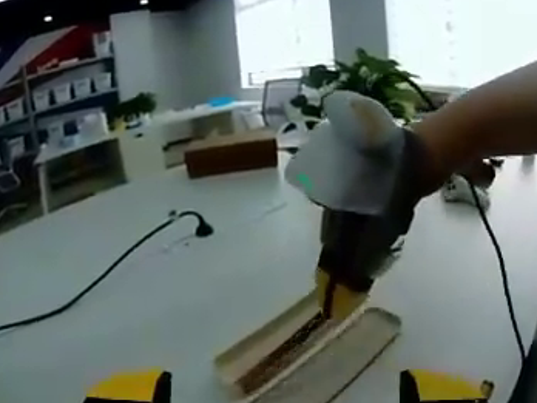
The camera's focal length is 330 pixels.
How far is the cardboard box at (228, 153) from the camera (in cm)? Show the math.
True size ≈ 29.3 cm
Endpoints: (186, 160), (276, 146)
Apparent size = √((276 - 186)² + (160 - 146)²) = 91 px
Distance = focal length · true size / apparent size = 330 · 29.3 / 91 = 106.3 cm
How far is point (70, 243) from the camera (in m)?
0.673
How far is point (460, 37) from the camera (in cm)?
204.4
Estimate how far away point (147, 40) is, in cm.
471.1
